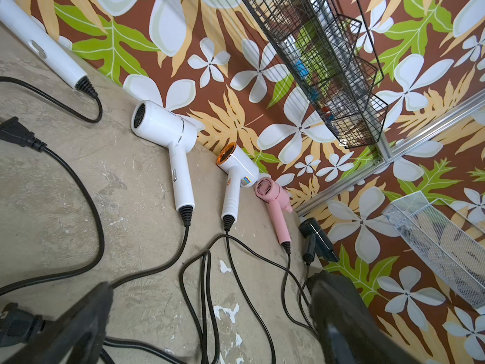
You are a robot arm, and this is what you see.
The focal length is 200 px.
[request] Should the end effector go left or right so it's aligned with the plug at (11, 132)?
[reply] left
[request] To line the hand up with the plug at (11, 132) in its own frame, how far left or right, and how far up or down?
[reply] 21.4 cm left / 3.2 cm up
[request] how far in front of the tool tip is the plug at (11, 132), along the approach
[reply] 15.1 cm
